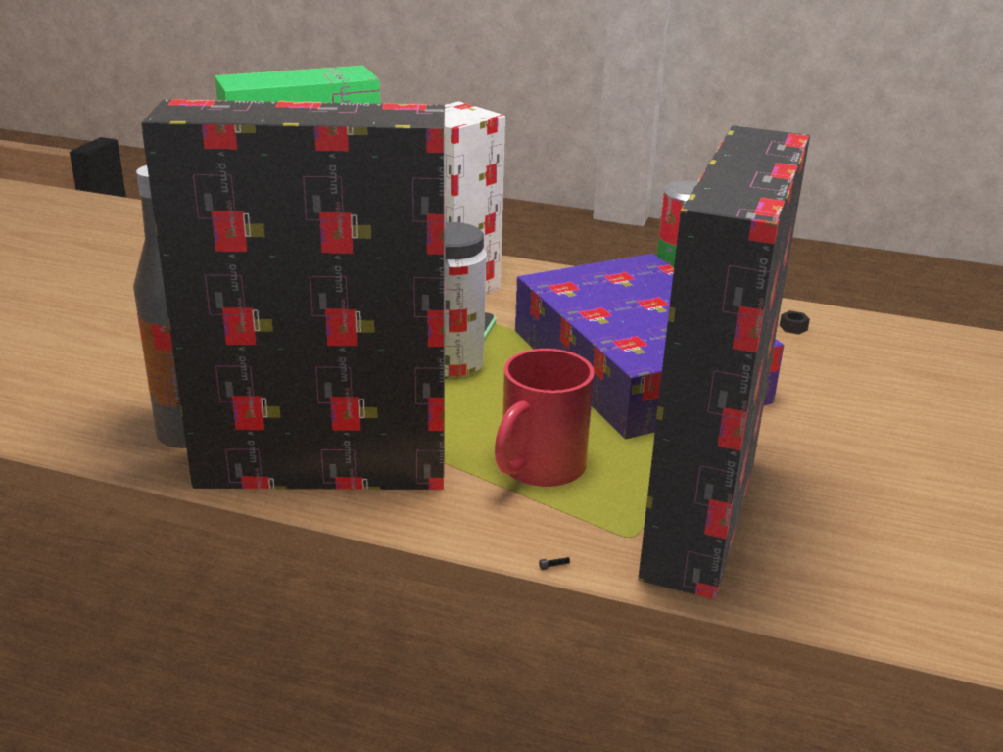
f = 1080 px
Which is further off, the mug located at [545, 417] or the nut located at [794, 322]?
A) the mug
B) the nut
B)

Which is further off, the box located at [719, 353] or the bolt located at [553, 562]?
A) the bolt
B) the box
A)

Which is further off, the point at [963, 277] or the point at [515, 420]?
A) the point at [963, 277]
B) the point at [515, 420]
A)

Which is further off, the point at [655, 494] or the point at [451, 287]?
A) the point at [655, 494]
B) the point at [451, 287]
B)

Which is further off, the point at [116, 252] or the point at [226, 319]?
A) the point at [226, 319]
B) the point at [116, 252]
B)

